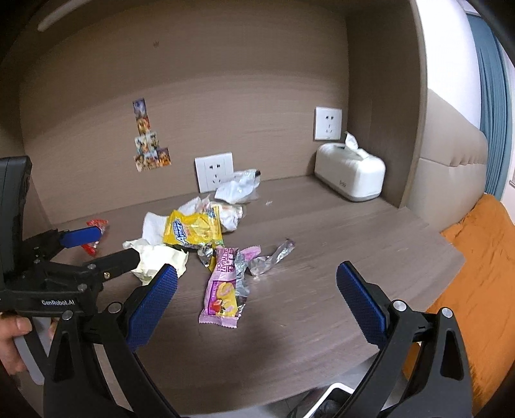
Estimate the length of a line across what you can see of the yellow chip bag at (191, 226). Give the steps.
True size: about 4.7 cm
Opposite edges: (190, 215), (193, 248)
Size in the image = sqrt((193 - 190)^2 + (248 - 215)^2) = 33 px
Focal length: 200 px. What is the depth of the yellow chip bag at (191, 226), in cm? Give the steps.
Distance from the camera = focal length * true size / size in the image = 200 * 4.7 / 33 = 28.5 cm
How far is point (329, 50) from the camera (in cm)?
35.0
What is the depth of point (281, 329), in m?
0.18
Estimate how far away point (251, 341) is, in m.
0.17
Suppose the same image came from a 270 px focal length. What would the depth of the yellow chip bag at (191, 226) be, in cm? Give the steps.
Distance from the camera = focal length * true size / size in the image = 270 * 4.7 / 33 = 38.5 cm
